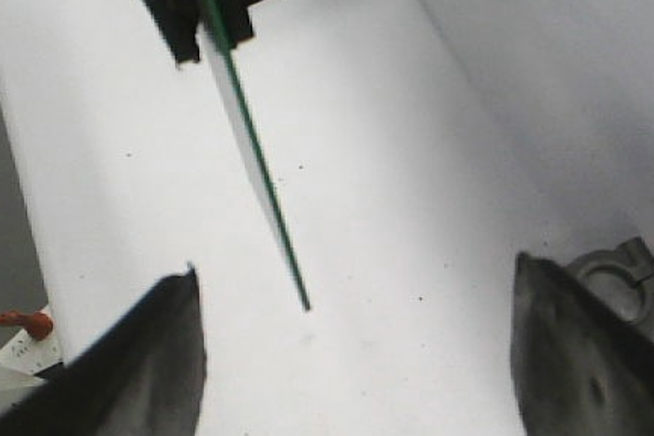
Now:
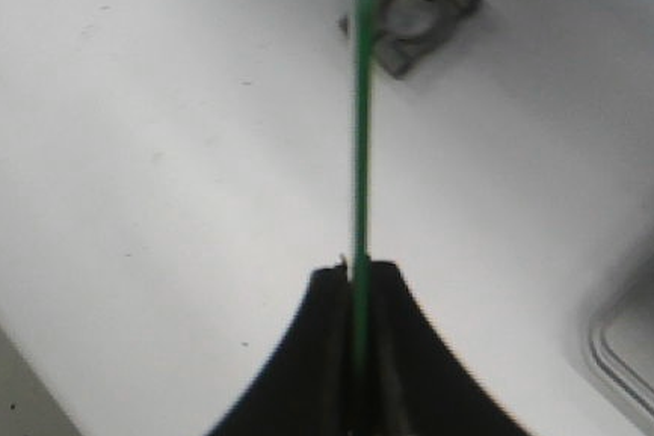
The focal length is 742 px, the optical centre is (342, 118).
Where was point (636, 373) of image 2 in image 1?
out of view
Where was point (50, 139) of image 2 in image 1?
[204, 271]
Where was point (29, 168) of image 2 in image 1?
hidden
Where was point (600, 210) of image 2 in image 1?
out of view
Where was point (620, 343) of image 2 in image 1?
out of view
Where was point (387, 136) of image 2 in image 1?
hidden
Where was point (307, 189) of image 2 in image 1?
[447, 435]
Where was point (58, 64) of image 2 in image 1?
[238, 200]
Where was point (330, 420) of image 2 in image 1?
on the gripper
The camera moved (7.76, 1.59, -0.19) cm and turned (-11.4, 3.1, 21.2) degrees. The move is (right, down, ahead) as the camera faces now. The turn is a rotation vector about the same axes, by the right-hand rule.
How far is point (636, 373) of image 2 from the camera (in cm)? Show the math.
Same point in image 1: out of view, so can't triangulate
Depth by eye ≈ 29.4 cm
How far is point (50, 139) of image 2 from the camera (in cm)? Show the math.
Same point in image 1: (204, 271)
Lens distortion: small
Corrected for the turn = (204, 271) rotated by (11.4, -3.1, -21.2) degrees = (204, 171)
Parallax in x = 204 − 50 = 154 px
Pixels from centre = 204 − 342 = -138 px
Depth = (focal length × move right − pixels from centre × move ahead) ÷ parallax = (742 × 7.76 − (-138) × (-0.19)) ÷ 154 = (5757.92 − 26.22) ÷ 154 = 5731.7 ÷ 154 = 37.2 cm
